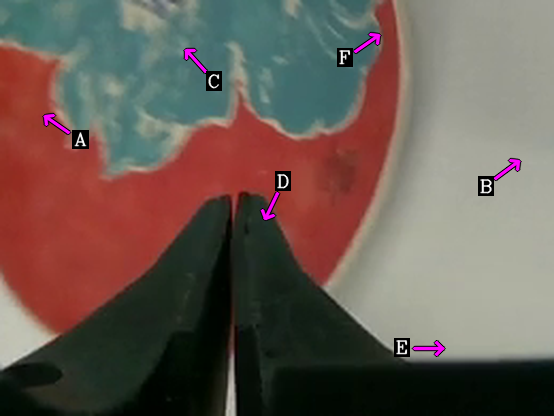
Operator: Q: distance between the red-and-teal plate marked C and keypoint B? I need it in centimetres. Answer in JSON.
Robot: {"answer_cm": 13.0}
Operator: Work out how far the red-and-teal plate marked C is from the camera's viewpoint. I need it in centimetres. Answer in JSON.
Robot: {"answer_cm": 32.1}
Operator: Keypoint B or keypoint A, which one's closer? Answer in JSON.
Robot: {"answer": "keypoint B"}
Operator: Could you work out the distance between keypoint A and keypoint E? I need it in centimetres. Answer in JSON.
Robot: {"answer_cm": 18.8}
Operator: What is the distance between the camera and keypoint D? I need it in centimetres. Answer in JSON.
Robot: {"answer_cm": 13.2}
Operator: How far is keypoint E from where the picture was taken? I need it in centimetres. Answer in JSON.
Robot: {"answer_cm": 28.8}
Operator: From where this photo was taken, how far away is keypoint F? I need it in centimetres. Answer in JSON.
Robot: {"answer_cm": 26.6}
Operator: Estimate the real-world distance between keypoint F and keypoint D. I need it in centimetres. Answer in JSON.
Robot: {"answer_cm": 14.9}
